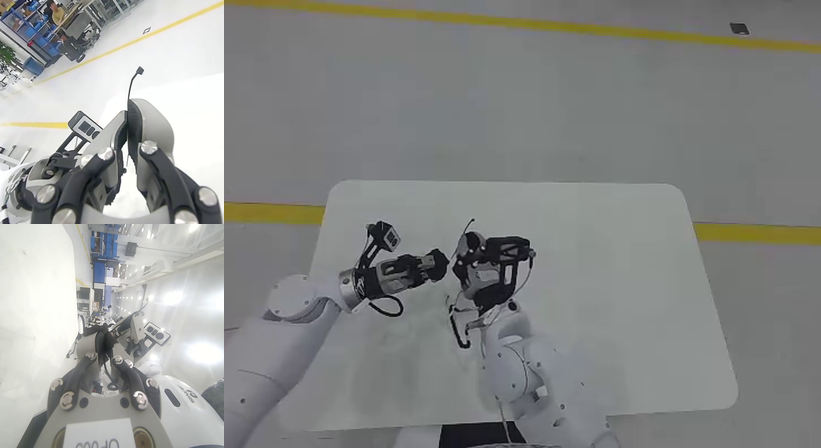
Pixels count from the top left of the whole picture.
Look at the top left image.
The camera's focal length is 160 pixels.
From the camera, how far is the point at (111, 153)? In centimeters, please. About 8.5 centimeters
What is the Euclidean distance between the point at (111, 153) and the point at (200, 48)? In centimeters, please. About 172.6 centimeters
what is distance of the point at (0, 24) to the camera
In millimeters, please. About 4491 millimeters
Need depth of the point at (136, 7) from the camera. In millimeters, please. About 3242 millimeters
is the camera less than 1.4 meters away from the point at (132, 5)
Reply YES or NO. NO
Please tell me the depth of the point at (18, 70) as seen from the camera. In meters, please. About 5.411 meters
